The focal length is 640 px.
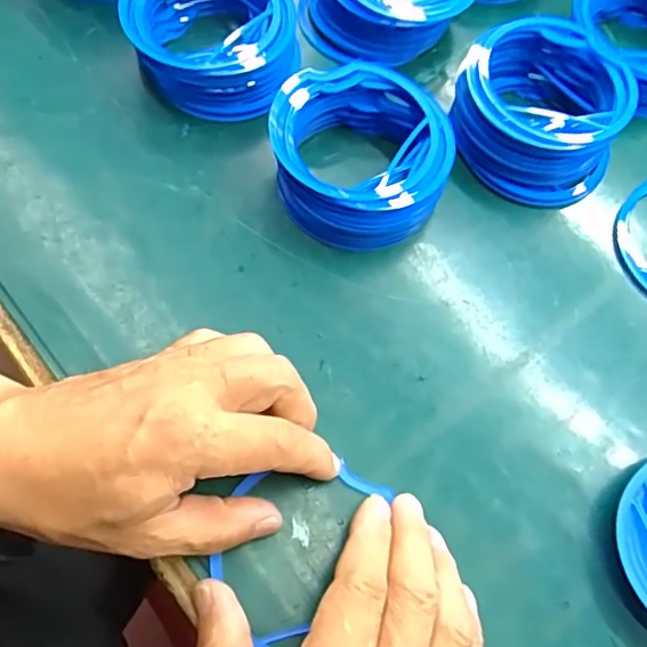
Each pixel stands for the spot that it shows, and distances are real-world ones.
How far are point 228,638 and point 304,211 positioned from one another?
0.702ft

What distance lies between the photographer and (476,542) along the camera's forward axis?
0.31 meters

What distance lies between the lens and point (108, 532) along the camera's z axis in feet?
0.82

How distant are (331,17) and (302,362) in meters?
0.23

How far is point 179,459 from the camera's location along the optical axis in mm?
248

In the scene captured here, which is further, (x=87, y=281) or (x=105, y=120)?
(x=105, y=120)

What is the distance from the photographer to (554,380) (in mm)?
339

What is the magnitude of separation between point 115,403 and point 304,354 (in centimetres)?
11.1

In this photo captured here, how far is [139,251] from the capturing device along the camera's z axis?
351 mm

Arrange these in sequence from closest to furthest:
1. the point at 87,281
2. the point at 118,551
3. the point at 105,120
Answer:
1. the point at 118,551
2. the point at 87,281
3. the point at 105,120

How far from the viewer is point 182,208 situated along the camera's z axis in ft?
1.20

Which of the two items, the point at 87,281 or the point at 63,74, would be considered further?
the point at 63,74

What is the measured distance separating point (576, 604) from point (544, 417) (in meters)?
0.09

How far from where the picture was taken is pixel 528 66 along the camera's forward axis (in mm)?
412

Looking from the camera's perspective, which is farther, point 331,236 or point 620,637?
point 331,236

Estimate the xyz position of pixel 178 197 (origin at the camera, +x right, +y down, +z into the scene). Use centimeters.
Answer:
(-8.3, -7.2, 36.7)

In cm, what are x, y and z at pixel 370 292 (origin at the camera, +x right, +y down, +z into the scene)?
(2.6, -1.7, 35.5)

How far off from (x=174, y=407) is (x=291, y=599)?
0.11 metres

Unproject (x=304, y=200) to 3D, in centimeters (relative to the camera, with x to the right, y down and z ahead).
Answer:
(-1.1, -6.8, 34.9)

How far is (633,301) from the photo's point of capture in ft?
1.20

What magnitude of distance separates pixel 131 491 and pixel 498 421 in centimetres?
18.3

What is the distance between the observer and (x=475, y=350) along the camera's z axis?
343 millimetres

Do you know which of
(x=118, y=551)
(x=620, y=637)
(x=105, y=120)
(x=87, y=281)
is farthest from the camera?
(x=105, y=120)
